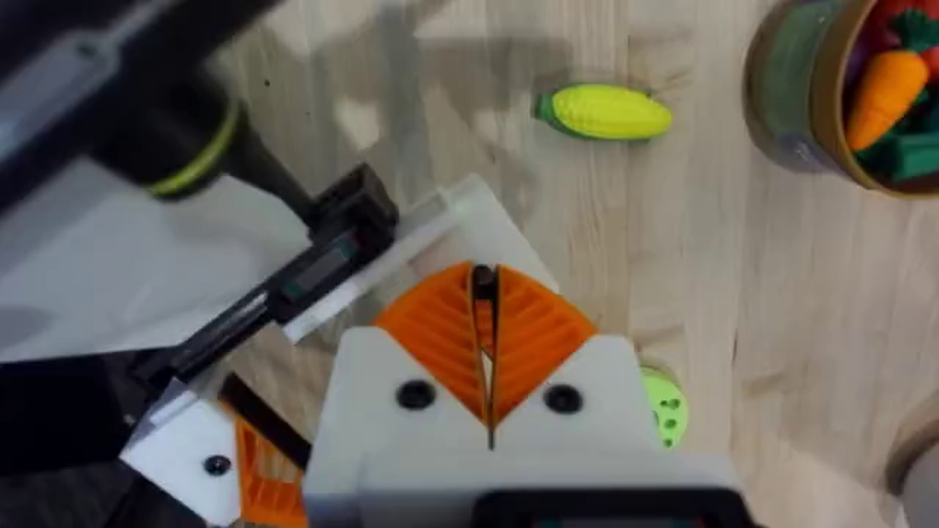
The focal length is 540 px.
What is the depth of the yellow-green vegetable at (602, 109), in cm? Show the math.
Real size ~ 3.4 cm
Endpoints: (602, 84), (602, 138)
Apparent size = 138 - 84 = 54 px
Distance = focal length * real size / apparent size = 540 * 3.4 / 54 = 34.0 cm
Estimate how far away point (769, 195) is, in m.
0.402
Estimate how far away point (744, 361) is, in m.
0.449
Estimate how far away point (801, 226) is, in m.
0.414
